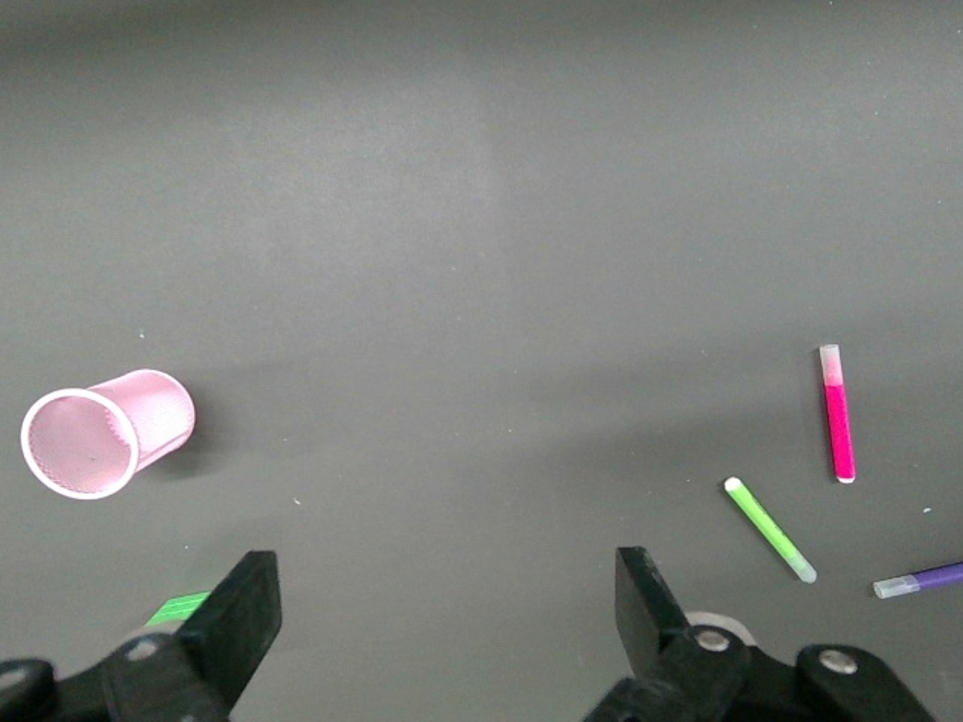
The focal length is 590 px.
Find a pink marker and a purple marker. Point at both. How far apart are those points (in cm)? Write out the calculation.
Pink marker: at (837, 414), depth ≈ 52.0 cm
Purple marker: at (918, 581), depth ≈ 55.0 cm
Offset across the image ≈ 18.8 cm
Depth offset = 55.0 - 52.0 = 3.0 cm
Total distance = √(offset across the image² + depth offset²) = √(18.8² + 3.0²) = 19.0 cm
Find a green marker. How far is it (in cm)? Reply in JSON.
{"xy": [769, 531], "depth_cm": 53.5}
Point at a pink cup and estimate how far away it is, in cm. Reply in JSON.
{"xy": [100, 436], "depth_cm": 47.6}
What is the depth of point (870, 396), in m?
0.526
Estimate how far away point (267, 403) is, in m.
0.535
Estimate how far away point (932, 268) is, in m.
0.505
